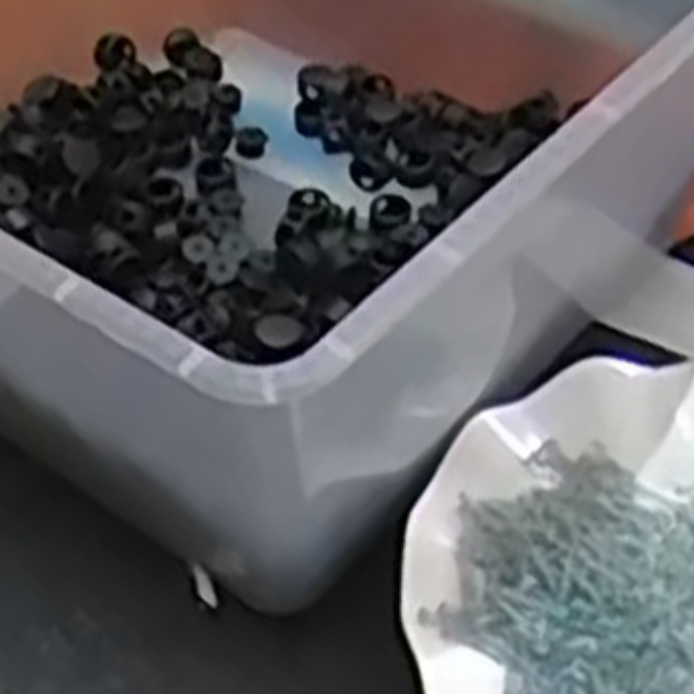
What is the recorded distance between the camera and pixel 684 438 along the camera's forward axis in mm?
528

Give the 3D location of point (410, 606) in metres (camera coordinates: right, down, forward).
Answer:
(0.019, 0.078, 0.472)

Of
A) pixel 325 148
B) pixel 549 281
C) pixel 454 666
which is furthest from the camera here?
pixel 325 148

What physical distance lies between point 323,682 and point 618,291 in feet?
0.67

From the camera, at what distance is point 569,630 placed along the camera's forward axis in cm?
47.1

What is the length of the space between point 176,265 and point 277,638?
162mm

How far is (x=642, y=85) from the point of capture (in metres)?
0.45

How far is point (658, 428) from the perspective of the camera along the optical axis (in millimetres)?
530

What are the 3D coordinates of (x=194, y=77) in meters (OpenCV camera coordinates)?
(-0.069, -0.121, 0.693)

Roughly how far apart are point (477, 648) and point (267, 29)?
0.38m

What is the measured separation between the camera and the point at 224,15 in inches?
28.94

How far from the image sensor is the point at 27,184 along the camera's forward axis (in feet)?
1.95

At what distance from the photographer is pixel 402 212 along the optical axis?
2.038 feet

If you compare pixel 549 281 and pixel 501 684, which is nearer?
pixel 501 684

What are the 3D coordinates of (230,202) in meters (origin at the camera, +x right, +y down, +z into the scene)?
(-0.047, -0.059, 0.629)

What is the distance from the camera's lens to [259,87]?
2.270 feet

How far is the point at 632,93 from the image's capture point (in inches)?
17.72

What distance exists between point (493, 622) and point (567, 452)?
75 millimetres

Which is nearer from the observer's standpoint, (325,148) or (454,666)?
(454,666)

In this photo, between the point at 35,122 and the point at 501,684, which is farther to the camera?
the point at 35,122

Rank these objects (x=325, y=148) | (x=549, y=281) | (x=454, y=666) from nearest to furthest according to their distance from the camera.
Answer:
(x=454, y=666) < (x=549, y=281) < (x=325, y=148)

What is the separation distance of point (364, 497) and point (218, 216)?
176 mm

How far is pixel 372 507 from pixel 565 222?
17.6 cm
